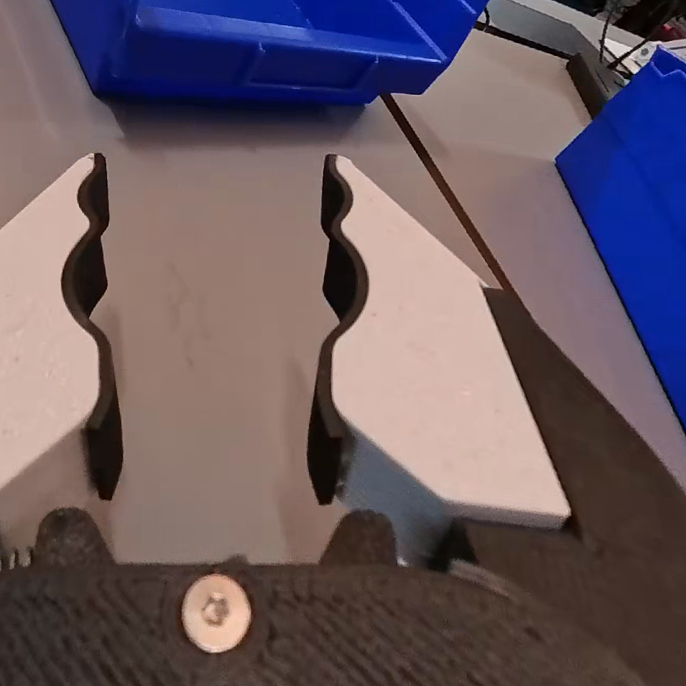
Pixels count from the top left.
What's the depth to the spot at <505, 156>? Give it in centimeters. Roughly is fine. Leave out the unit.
43
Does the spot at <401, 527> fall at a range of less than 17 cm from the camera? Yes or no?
Yes
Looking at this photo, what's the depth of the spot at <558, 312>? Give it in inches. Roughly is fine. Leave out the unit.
14
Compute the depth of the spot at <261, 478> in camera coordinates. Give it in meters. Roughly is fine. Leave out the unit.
0.19
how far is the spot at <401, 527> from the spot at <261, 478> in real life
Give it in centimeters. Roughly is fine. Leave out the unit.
12
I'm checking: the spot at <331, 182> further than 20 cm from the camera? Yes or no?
No
